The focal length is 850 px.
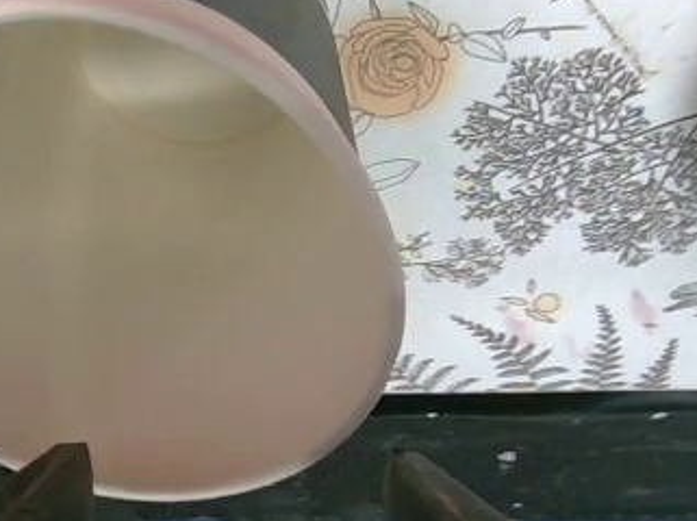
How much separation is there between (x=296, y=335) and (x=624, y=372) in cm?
16.4

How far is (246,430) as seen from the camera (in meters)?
0.149

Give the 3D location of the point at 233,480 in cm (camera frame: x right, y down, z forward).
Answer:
(-2.0, 3.8, 14.4)

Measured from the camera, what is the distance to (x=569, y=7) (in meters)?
0.211

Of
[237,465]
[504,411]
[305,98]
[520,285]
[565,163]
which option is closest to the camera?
[305,98]

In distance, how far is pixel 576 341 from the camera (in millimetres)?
275

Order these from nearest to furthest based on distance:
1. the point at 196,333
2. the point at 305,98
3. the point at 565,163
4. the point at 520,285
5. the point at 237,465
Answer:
the point at 305,98
the point at 237,465
the point at 196,333
the point at 565,163
the point at 520,285

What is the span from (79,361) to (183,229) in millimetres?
44

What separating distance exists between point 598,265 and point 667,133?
0.043m

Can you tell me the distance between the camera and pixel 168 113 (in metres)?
0.213

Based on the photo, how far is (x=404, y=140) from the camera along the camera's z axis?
0.759ft

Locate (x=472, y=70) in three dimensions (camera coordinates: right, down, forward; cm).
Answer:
(3.0, -4.6, 22.0)

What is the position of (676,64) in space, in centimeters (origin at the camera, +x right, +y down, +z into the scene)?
(7.8, -4.6, 22.1)

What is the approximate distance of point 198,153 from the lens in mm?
216

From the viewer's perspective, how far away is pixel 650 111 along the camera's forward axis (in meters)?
0.228

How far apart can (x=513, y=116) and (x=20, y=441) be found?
0.482 feet

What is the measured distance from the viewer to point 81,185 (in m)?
0.183

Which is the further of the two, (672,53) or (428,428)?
(428,428)

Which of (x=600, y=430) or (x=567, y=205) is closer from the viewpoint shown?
(x=567, y=205)

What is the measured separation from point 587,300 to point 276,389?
142 mm

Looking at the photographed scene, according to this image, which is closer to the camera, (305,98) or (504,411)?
(305,98)

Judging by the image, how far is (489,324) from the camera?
270 mm
